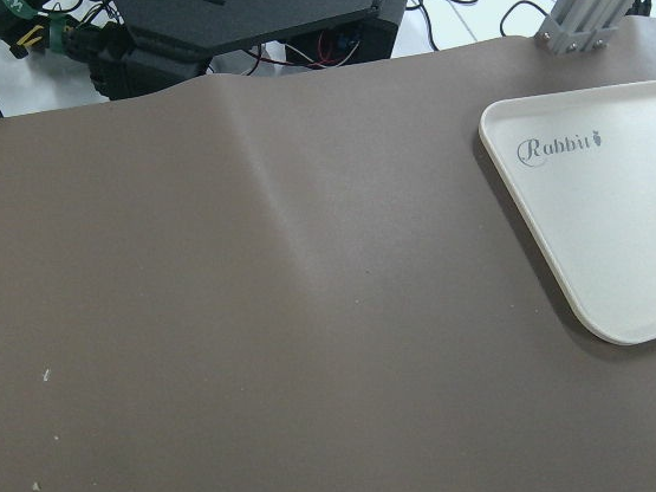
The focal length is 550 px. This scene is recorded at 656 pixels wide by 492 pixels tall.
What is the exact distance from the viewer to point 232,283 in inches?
14.12

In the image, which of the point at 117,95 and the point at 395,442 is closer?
the point at 395,442

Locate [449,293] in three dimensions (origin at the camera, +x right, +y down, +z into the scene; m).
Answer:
(0.084, 0.033, 0.379)

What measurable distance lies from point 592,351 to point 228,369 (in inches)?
9.58

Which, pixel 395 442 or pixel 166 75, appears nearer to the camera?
pixel 395 442

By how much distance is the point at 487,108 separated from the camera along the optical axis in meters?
0.461

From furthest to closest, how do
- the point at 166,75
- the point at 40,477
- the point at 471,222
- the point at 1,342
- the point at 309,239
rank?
the point at 166,75 → the point at 471,222 → the point at 309,239 → the point at 1,342 → the point at 40,477

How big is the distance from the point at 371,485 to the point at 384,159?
9.42 inches

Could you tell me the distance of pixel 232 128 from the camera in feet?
1.393

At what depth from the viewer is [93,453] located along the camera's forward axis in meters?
0.295

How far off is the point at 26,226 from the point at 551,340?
35.7cm

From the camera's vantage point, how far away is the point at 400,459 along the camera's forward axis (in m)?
0.317

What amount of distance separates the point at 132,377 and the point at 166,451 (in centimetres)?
4.7

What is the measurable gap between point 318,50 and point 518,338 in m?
0.357

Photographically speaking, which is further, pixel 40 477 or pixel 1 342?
pixel 1 342

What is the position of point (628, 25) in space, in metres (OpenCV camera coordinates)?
(0.309, -0.227, 0.571)

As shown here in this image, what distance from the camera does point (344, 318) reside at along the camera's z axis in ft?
1.174

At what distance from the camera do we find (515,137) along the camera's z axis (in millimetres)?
463

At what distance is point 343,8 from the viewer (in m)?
0.487

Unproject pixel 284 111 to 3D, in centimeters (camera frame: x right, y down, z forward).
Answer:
(-3.5, -10.7, 44.2)

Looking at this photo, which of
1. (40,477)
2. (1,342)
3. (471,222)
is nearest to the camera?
(40,477)

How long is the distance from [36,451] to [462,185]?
335 mm

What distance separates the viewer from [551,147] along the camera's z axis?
464 millimetres
